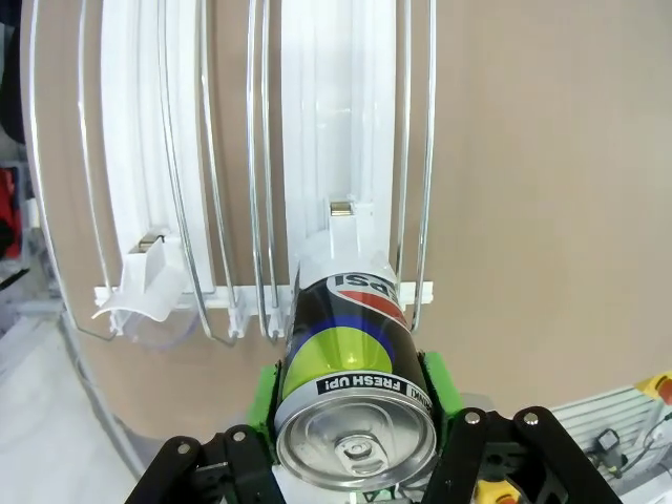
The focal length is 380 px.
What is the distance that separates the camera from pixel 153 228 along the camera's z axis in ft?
0.75

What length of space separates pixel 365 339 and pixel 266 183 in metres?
0.14

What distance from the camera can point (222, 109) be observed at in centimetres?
20.7

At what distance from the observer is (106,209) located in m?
0.23

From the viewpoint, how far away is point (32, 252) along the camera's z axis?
40.45 inches

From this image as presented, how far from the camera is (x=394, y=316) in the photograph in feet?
0.47

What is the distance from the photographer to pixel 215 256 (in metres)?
0.24

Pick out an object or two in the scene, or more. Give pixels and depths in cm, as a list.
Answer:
- dispenser (345,158): 21.9 cm
- dark can (352,403): 10.4 cm

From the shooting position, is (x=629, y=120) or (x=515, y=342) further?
(x=515, y=342)

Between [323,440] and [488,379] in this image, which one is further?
[488,379]

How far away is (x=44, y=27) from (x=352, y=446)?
31.0cm

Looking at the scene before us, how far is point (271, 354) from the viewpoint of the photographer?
0.28m

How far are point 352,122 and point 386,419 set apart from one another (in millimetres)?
164

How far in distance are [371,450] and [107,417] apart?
1.80 metres

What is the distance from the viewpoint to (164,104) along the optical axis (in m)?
0.20

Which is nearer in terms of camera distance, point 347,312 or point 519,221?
point 347,312

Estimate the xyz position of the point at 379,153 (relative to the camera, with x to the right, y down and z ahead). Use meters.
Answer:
(0.025, -0.061, 0.218)

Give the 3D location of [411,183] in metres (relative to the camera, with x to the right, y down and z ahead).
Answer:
(0.047, -0.047, 0.233)
